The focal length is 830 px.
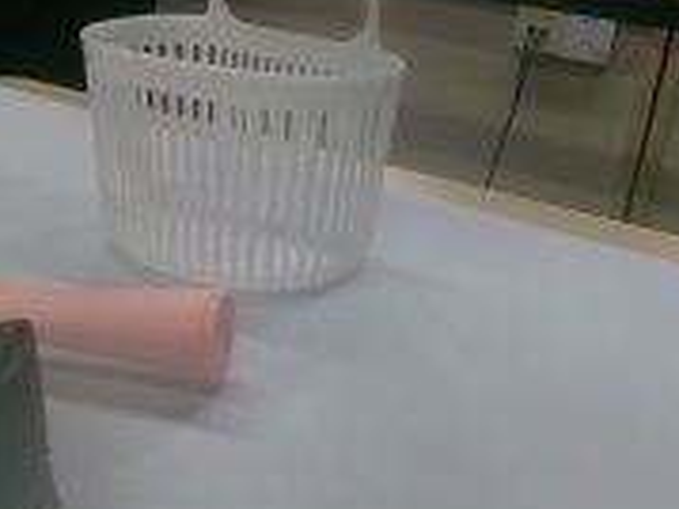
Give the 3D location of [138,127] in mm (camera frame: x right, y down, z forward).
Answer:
(-79, -50, 332)

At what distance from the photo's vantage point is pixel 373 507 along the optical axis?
23.6cm

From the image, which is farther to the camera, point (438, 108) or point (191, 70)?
point (438, 108)

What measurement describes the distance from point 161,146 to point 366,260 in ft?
0.367

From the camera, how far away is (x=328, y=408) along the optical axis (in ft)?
0.916

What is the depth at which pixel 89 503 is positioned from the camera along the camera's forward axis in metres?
0.230

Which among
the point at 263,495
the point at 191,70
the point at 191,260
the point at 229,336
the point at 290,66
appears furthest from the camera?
the point at 290,66

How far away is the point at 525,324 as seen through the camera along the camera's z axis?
0.344 metres

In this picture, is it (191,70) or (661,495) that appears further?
(191,70)

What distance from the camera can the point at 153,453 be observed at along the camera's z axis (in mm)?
251

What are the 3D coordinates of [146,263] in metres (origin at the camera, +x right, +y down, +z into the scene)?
(-0.083, 0.004, 0.358)

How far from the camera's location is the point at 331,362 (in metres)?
0.307

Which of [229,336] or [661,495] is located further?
[229,336]

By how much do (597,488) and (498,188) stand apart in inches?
54.89

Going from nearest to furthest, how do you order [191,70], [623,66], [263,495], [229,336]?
1. [263,495]
2. [229,336]
3. [191,70]
4. [623,66]

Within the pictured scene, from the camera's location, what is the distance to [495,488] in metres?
0.246

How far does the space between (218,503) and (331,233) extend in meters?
0.145

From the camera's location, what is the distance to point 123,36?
388mm

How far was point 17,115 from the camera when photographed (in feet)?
1.836

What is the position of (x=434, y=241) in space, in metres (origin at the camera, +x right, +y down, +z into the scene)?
(0.048, -0.006, 0.418)

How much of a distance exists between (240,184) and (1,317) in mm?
100

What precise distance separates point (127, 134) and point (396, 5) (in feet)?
4.306

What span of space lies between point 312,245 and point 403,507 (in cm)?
13.9
